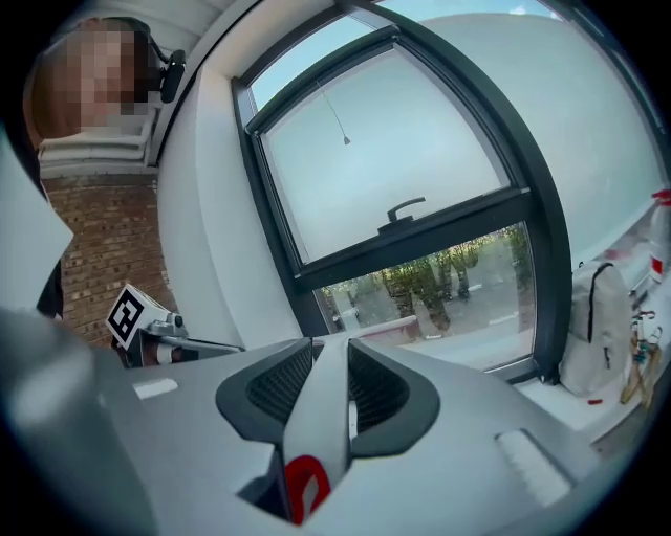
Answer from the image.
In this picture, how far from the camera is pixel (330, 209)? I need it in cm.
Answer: It's 60.4 cm away.
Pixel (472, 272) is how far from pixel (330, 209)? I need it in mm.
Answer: That's roughly 561 mm.
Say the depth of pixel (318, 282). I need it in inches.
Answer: It's roughly 23.8 in from the lens.
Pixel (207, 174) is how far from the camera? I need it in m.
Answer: Roughly 0.446 m from the viewpoint.
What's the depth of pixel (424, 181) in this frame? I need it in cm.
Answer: About 43.6 cm from the camera.
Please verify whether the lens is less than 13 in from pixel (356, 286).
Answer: No.
